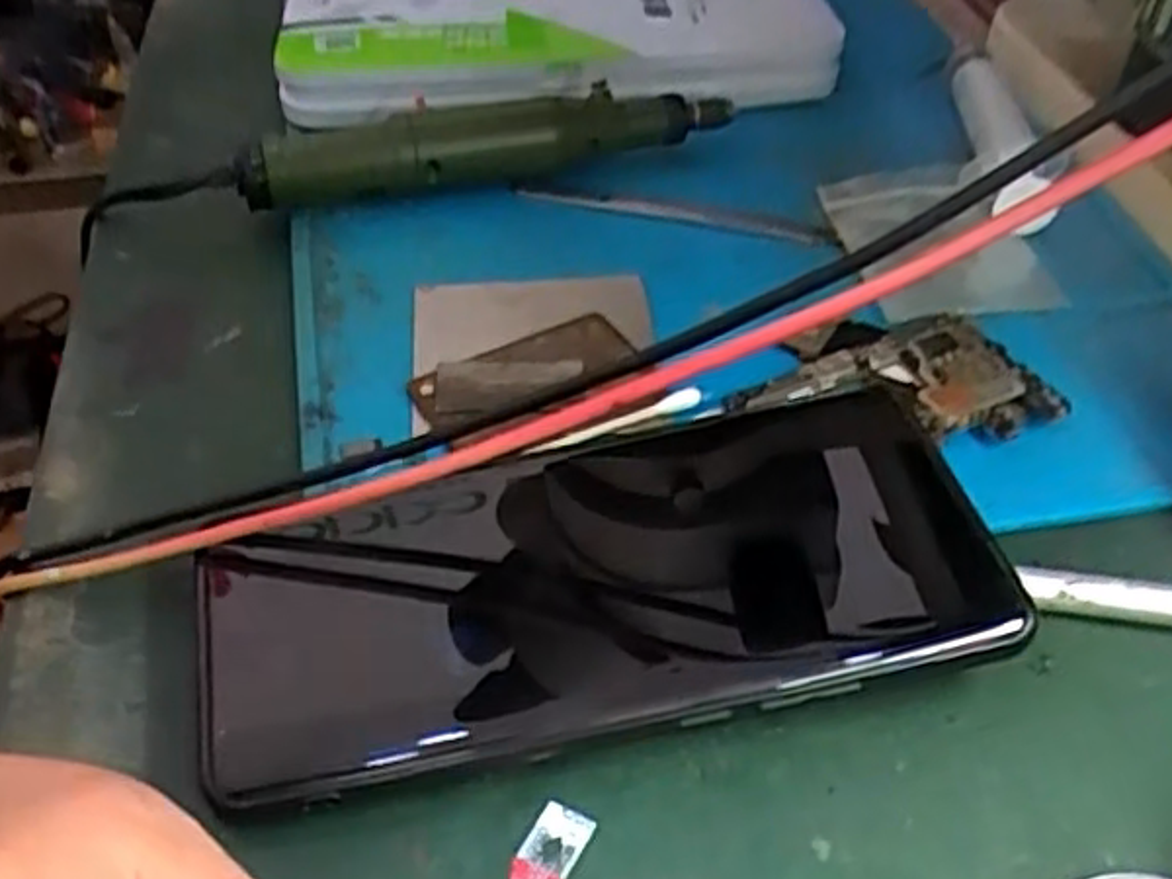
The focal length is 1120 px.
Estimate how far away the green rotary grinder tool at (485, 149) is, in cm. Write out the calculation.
Edges: (237, 174), (734, 114)
Real span parallel to the image plane ≈ 16.1 cm
Span in pixels = √((734 − 237)² + (174 − 114)²) = 501 px
Distance from the camera = focal length × real span / span in pixels = 1120 × 16.1 / 501 = 36.0 cm
